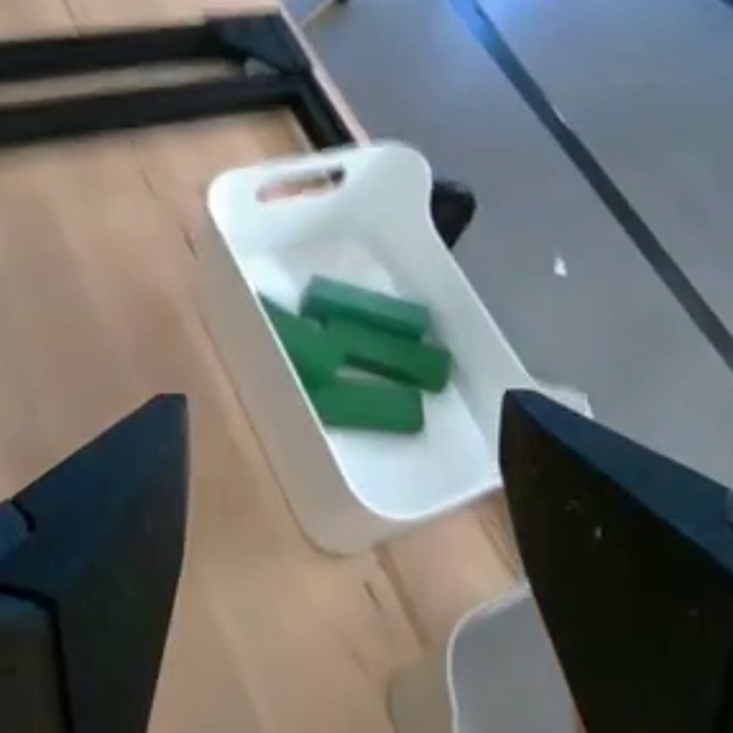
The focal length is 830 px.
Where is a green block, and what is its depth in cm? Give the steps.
Position in the image: (338, 302)
Opposite edges: (304, 294), (427, 325)
Apparent size = √((427 - 304)² + (325 - 294)²) = 127 px
Actual size ≈ 7.2 cm
Distance from the camera = focal length × actual size / apparent size = 830 × 7.2 / 127 = 47.1 cm
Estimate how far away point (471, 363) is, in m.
0.468
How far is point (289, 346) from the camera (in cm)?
44.4
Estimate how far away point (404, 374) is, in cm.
46.4
